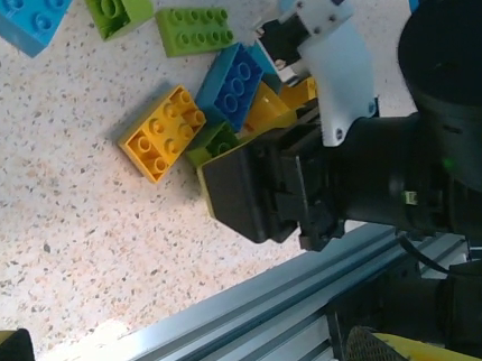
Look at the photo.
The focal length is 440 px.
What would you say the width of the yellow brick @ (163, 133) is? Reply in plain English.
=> Best guess: 33 mm.
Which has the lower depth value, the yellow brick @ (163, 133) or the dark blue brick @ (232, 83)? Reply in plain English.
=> The yellow brick, by the look of it.
